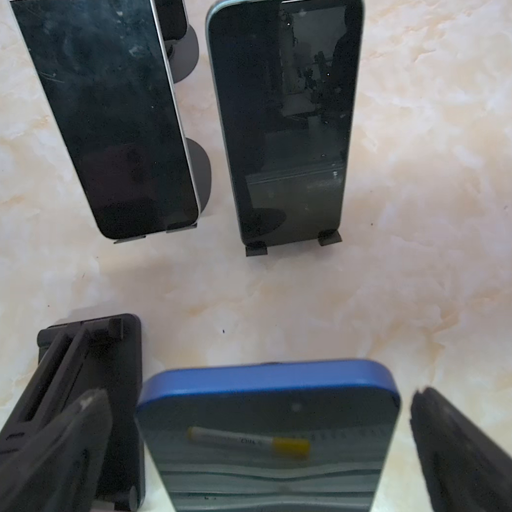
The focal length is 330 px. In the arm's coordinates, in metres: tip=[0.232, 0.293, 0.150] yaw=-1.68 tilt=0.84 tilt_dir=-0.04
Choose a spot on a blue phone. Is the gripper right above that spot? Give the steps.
Blue phone: pixel (272, 437)
Where the gripper would land: (254, 409)
Offset right in the image ≈ 0.005 m
Offset up in the image ≈ -0.007 m
Image right, in the arm's axes = (cos(yaw), sin(yaw)) = (cos(-1.68), sin(-1.68)) = (-0.109, -0.994)
Image up, in the arm's axes = (-sin(yaw), cos(yaw)) = (0.994, -0.109)
Move = offset right × image right + offset up × image up = 0.005 × (-0.109, -0.994) + (-0.007) × (0.994, -0.109) = (-0.008, -0.004) m
New position = tip + move = (0.232, 0.293) + (-0.008, -0.004) = (0.224, 0.289) m
Length of the move = √((-0.008)² + (-0.004)²) = 0.009 m
Lined up (within 0.02 m)? 0.009 < 0.02, so yes
